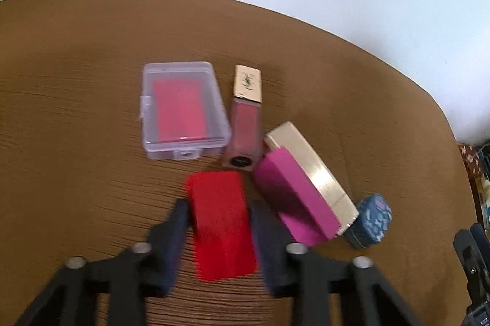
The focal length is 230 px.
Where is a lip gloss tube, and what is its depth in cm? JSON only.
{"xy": [246, 116], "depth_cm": 17.4}
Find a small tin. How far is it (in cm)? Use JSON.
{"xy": [370, 220], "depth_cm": 14.2}
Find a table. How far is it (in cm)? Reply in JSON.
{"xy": [58, 98], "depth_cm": 16.4}
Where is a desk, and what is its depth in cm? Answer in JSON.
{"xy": [58, 149], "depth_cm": 14.3}
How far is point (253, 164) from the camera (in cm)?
16.2
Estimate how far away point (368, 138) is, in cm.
22.4
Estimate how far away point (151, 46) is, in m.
0.217
